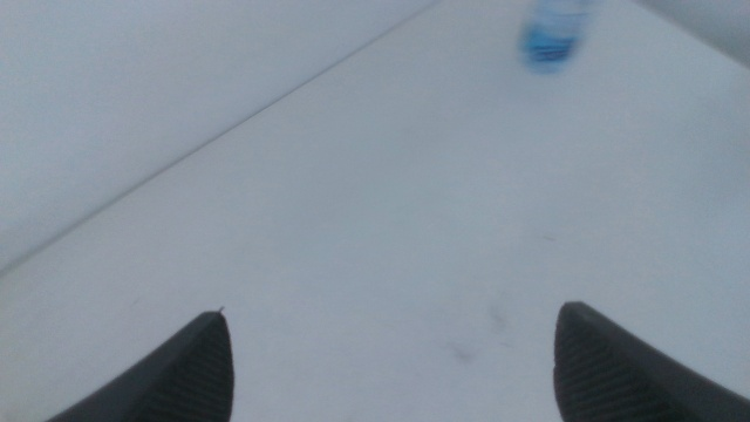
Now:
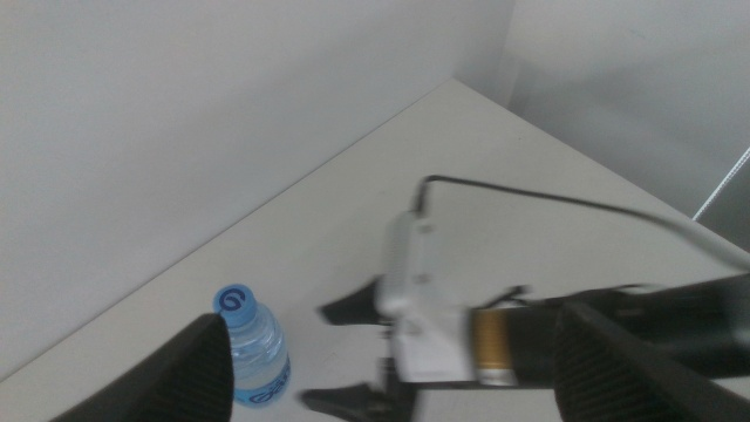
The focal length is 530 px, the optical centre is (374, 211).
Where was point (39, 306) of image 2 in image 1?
[122, 148]
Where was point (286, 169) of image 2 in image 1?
[354, 31]
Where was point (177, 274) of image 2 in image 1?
[248, 133]
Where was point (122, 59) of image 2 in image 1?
out of view
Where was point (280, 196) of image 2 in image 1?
[347, 62]
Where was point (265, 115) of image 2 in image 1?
out of view
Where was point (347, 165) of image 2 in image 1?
[415, 32]
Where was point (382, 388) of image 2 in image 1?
moved
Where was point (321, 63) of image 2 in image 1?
out of view
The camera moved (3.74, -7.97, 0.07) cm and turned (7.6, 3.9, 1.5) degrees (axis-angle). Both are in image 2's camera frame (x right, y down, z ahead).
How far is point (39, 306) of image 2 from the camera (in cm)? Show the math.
Match in image 1: (122, 148)
Lens distortion: small
With the camera's turn undone = (122, 148) rotated by (-7.6, -3.9, -1.5) degrees = (77, 225)
Parallax in y = 225 − 306 = -81 px
Pixels from centre = 225 − 211 = 14 px
Depth = (focal length × move down − pixels from centre × move ahead) / parallax = (530 × (-7.97) − 14 × 0.07) / (-81) = (-4224.1 − 0.98) / (-81) = -4225.08 / (-81) = 52.2 cm
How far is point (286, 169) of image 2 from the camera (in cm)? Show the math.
Match in image 1: (354, 31)
Lens distortion: small
With the camera's turn undone = (354, 31) rotated by (-7.6, -3.9, -1.5) degrees = (315, 107)
Parallax in y = 107 − 169 = -62 px
Pixels from centre = 107 − 211 = -104 px
Depth = (focal length × move down − pixels from centre × move ahead) / parallax = (530 × (-7.97) − (-104) × 0.07) / (-62) = (-4224.1 − (-7.28)) / (-62) = -4216.82 / (-62) = 68.0 cm
